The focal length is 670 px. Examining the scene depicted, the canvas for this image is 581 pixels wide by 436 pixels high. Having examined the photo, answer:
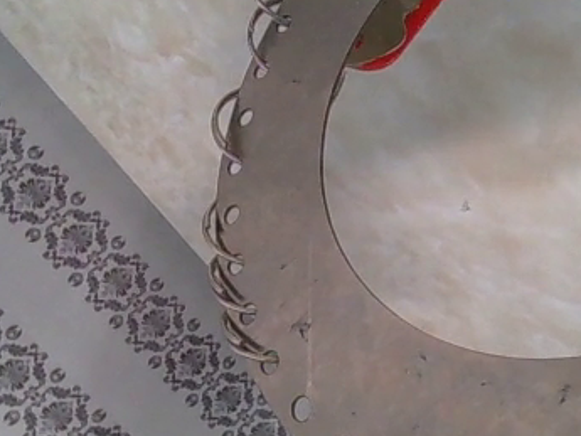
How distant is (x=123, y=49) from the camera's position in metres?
0.419

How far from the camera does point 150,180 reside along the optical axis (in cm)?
59.8

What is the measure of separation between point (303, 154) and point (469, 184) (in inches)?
5.12

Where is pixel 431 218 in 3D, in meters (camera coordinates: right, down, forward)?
(0.062, 0.000, 0.287)

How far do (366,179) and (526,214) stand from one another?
0.290ft

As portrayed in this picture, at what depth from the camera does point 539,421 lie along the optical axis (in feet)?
0.301

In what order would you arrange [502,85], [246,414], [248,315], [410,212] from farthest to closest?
[246,414]
[410,212]
[502,85]
[248,315]

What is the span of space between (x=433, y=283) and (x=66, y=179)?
470mm

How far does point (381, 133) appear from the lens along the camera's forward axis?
10.68 inches

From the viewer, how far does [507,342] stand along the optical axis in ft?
1.037

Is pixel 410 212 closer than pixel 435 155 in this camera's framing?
No

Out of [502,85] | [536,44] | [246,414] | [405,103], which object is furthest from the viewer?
[246,414]

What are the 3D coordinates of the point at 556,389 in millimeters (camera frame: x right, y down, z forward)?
(38, 25, 92)

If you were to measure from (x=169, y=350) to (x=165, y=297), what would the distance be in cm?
5.8

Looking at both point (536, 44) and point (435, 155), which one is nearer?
point (536, 44)

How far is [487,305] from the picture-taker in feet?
0.999

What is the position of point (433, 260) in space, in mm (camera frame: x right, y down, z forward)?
(68, 20, 313)

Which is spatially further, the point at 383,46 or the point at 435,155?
the point at 435,155

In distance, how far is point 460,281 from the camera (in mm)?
309

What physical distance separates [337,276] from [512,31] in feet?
0.335

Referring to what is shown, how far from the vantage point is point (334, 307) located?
124mm

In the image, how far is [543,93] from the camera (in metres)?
0.193

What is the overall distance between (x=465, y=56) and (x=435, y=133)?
0.142 feet
